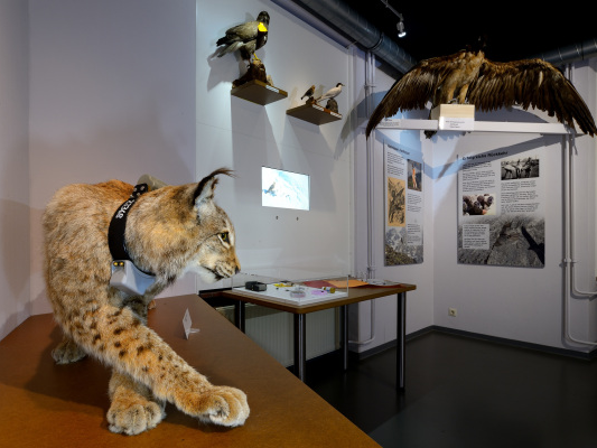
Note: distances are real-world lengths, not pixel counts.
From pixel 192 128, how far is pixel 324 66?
6.15ft

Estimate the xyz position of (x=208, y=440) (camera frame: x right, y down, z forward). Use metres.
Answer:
(-0.16, 0.38, 0.56)

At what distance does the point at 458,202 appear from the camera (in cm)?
445

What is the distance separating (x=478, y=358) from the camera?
3.49 metres

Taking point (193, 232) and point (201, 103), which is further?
point (201, 103)

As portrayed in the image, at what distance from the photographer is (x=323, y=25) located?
3249 millimetres

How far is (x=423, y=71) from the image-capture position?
9.56ft

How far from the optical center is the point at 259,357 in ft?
3.19

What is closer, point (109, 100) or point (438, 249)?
point (109, 100)

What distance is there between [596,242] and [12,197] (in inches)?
202

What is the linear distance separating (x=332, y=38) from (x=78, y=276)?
357 cm

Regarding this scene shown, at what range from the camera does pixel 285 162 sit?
295 centimetres

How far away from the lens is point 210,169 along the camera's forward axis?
2404 millimetres

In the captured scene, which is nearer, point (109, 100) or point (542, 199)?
point (109, 100)

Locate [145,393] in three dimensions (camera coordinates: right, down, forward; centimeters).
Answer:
(-32, 35, 66)

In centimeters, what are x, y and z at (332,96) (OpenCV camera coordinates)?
(31, -118, 293)

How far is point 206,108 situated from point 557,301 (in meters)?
4.32

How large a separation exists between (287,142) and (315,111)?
14.9 inches

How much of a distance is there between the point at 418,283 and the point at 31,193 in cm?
416

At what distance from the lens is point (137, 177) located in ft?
5.93

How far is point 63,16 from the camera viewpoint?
1543 mm

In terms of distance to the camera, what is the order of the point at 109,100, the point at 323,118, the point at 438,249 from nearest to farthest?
1. the point at 109,100
2. the point at 323,118
3. the point at 438,249

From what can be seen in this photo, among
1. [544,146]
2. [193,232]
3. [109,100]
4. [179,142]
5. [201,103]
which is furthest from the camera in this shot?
[544,146]
